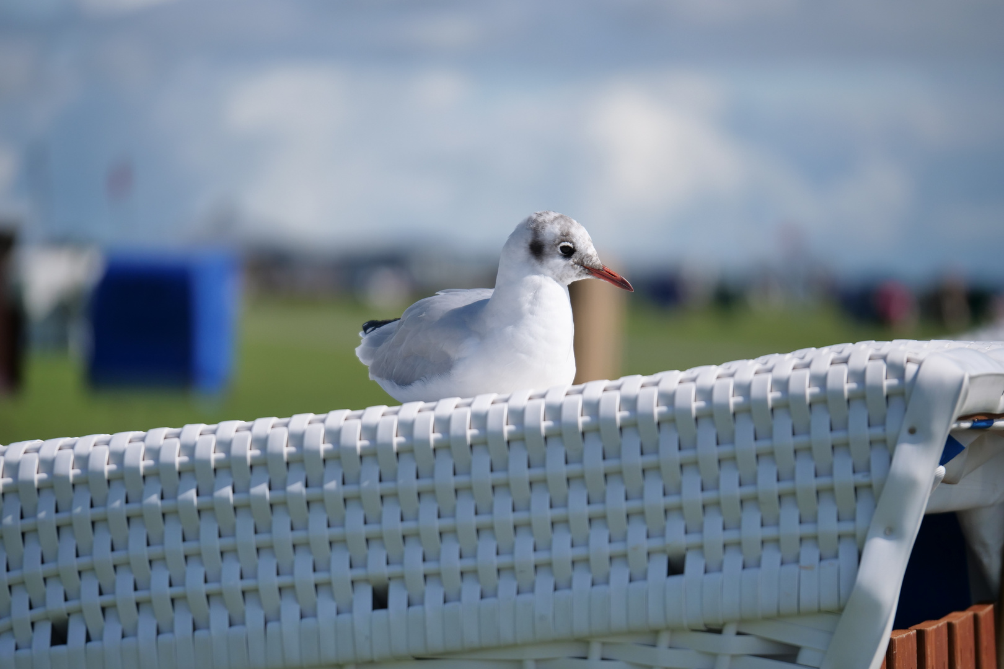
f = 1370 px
Input: Where along the depth axis is the seagull at (492, 322), counting from the camera? Use meters. Tell me briefly.
Output: It's roughly 0.858m from the lens.
